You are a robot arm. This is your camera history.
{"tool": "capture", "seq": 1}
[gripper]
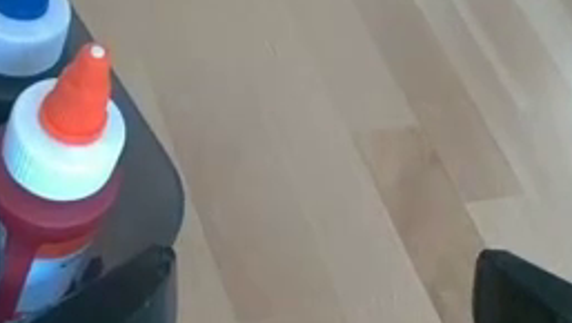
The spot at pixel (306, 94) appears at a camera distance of 37 centimetres.
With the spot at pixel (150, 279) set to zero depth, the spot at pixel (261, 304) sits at 19 centimetres.
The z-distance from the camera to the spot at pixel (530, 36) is 49 centimetres.
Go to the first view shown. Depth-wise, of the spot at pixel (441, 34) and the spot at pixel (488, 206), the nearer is the spot at pixel (488, 206).
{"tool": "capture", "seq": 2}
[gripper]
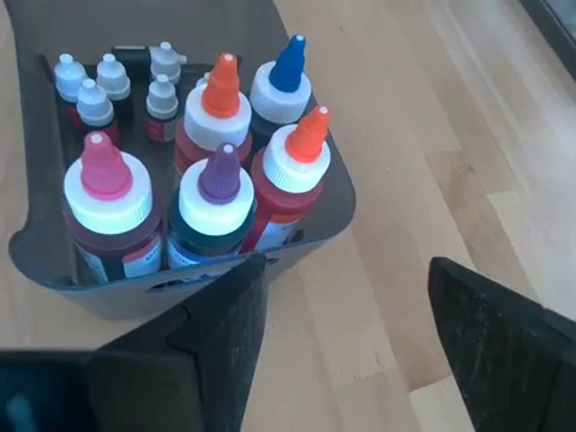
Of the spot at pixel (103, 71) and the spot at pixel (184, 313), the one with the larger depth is the spot at pixel (103, 71).
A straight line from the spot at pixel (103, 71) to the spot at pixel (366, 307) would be 22 centimetres long.
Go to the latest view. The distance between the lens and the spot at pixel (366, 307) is 25 centimetres.
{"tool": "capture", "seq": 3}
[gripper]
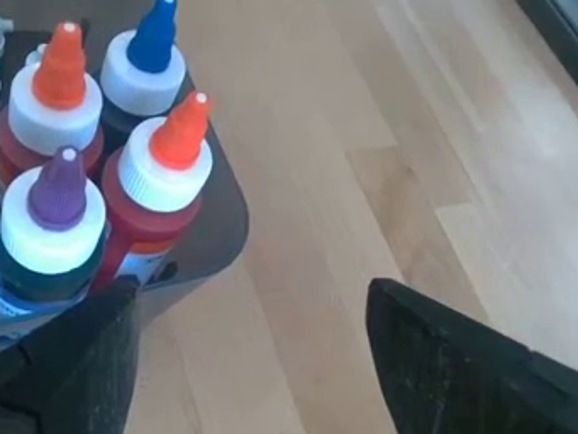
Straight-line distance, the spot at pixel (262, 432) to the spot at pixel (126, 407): 16 centimetres.
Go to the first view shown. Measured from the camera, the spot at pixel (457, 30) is 46 centimetres away.
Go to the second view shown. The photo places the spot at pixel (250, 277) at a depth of 9 centimetres.
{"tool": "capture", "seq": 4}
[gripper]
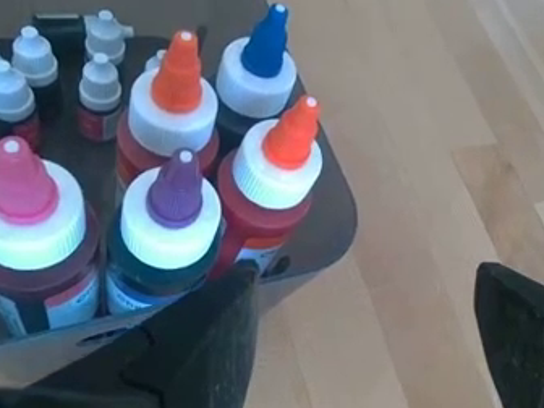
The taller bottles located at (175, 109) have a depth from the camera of 16 centimetres.
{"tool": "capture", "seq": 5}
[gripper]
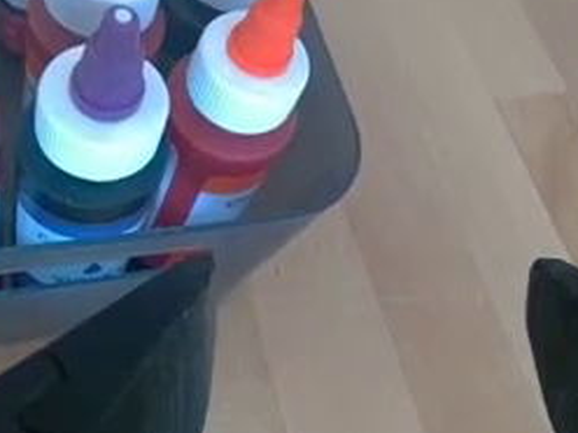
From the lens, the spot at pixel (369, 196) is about 30 centimetres away.
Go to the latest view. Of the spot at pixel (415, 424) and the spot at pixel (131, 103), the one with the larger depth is the spot at pixel (415, 424).
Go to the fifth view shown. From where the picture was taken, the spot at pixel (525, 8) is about 39 centimetres away.
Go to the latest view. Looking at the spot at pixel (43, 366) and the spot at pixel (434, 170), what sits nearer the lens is the spot at pixel (43, 366).
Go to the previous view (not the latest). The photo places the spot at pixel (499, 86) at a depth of 39 centimetres.
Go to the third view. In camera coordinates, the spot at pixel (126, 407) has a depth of 9 centimetres.
